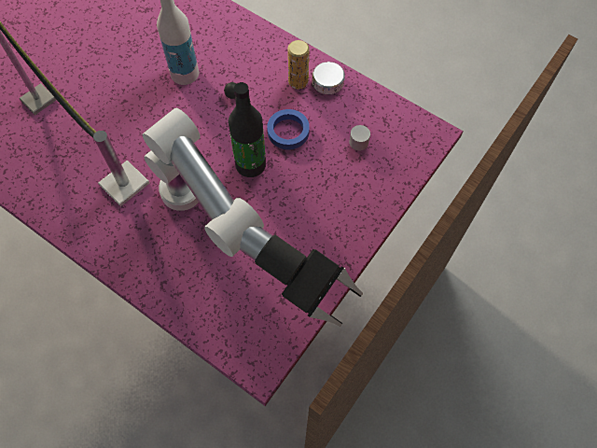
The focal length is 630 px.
Question: Tell me how far into the scene the spot at 260,147 sits, measured from the camera. Answer in meters. No need to be exact. Digits only.
Answer: 1.5

Question: Is it the case that the spot at 49,357 lies farther from the camera than the bottle at pixel 246,134? True or false?
Answer: true

Question: Is the spot at 328,351 in front of the cylinder at pixel 359,137, as seen from the camera? True or false?
Answer: false

Question: How far away from the viewer does the can at pixel 298,64 sit? Answer in meters. No need to be exact. Digits only.
Answer: 1.6

